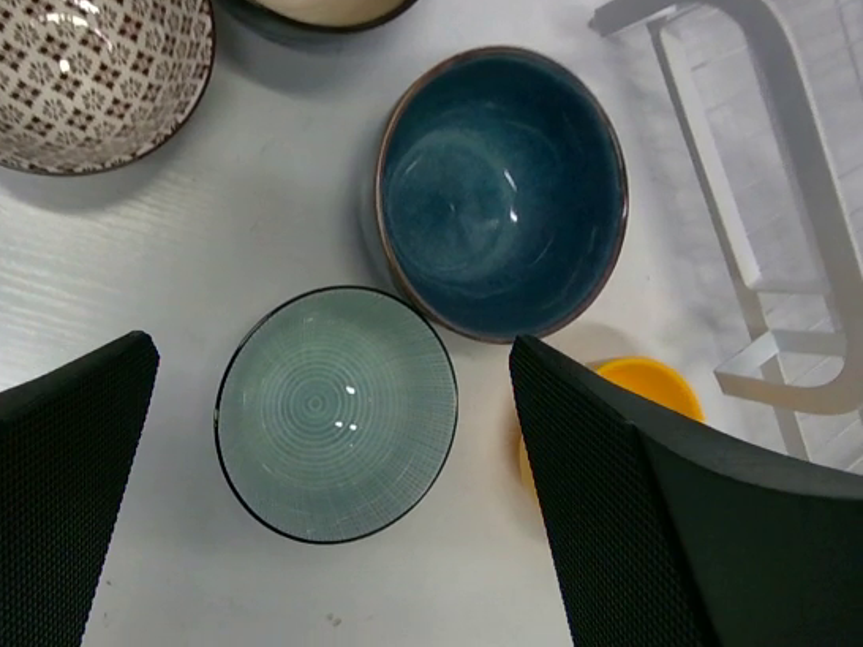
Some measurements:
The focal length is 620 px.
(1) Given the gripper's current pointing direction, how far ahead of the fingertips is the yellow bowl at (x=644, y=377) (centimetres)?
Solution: 9.5 centimetres
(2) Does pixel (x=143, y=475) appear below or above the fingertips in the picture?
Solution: below
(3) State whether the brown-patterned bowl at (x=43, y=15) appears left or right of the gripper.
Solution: left
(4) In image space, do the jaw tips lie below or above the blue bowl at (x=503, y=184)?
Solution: below
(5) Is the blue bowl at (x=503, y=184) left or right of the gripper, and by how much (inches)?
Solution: right 3.5 inches
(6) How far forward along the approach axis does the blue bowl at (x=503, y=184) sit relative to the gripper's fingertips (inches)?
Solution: 7.3 inches
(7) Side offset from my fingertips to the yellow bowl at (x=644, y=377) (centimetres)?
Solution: right 16.7 centimetres
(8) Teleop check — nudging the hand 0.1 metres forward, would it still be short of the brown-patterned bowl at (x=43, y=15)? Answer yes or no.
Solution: yes
